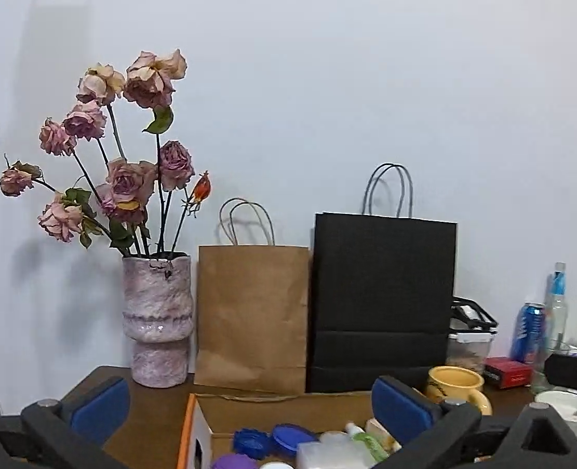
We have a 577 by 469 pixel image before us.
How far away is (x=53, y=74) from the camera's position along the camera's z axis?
721 millimetres

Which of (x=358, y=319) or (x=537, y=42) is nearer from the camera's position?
(x=358, y=319)

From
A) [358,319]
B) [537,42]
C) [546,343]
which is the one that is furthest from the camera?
[537,42]

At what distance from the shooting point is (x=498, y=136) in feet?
2.51

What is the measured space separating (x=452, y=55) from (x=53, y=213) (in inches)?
33.60

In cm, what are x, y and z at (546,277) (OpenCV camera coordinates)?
(62.2, 7.9, 77.9)

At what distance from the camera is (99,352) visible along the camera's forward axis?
74.1 cm

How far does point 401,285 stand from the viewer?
64.9 cm

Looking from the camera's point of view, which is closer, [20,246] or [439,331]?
[439,331]

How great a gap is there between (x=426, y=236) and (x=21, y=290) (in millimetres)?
861

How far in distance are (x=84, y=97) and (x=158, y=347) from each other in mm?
441

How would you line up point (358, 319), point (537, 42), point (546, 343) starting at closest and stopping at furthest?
point (358, 319)
point (546, 343)
point (537, 42)

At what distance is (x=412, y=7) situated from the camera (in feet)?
2.47

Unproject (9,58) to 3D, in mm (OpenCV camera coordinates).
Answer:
(-672, -473, 712)

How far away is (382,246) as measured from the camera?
65.0 centimetres

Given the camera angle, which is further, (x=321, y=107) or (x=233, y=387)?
(x=321, y=107)

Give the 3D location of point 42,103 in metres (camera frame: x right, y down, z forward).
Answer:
(-0.545, -0.320, 0.721)

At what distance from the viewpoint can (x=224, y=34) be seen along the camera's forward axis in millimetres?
737

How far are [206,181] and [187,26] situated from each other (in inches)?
17.55

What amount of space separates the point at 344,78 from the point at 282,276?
42.0 centimetres

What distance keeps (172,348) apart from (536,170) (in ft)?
2.89

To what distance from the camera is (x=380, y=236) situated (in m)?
0.65

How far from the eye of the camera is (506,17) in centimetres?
76.2
